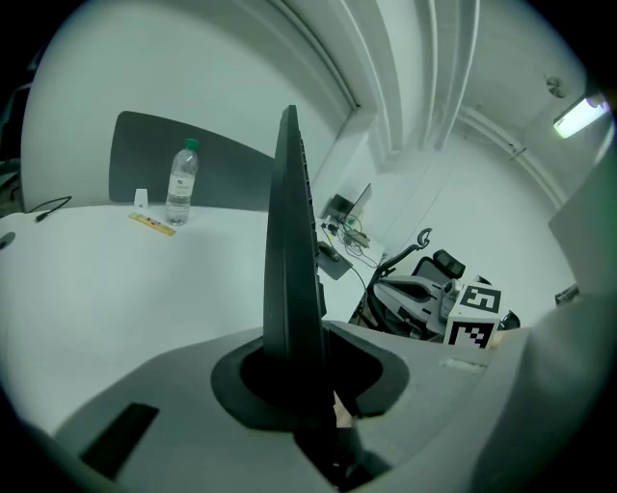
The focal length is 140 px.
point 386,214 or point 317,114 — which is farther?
point 386,214

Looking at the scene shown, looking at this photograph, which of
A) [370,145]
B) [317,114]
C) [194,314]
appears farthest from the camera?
[370,145]

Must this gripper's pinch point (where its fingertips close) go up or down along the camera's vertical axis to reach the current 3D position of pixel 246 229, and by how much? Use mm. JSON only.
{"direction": "up", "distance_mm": 115}

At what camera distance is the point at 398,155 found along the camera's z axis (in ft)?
5.321

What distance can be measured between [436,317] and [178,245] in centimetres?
49.8

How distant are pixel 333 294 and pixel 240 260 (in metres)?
0.281

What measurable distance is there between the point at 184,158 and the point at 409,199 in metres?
2.230

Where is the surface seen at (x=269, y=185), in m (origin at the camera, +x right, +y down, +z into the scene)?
(-0.175, -0.281, 0.617)

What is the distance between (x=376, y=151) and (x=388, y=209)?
2.650 feet

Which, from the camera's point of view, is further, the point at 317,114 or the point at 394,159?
the point at 394,159

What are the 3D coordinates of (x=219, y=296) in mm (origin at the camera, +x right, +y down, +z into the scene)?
(-168, 93, 243)

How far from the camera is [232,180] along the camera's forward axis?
47.4 centimetres

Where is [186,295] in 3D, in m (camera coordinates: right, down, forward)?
(-0.213, 0.084, 0.204)

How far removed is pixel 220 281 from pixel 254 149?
1.527ft

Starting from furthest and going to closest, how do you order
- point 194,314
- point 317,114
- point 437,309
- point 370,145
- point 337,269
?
point 370,145 > point 317,114 > point 337,269 > point 194,314 > point 437,309

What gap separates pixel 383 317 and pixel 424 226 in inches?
55.04

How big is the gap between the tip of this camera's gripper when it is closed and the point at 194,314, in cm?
21.6

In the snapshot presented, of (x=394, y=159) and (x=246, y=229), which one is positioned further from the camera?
(x=394, y=159)

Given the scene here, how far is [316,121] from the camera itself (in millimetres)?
828

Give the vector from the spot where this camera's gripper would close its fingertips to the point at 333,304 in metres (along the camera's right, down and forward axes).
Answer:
(0.061, 0.107, 0.275)

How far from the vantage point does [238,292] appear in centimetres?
27.4

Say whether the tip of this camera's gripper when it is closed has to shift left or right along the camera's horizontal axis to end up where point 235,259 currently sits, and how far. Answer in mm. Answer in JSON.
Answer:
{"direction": "left", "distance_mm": 191}

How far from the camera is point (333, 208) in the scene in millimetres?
1251

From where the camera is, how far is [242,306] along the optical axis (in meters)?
0.252

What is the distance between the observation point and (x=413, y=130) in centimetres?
142.6

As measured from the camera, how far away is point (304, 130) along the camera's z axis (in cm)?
82.0

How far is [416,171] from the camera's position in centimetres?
156.4
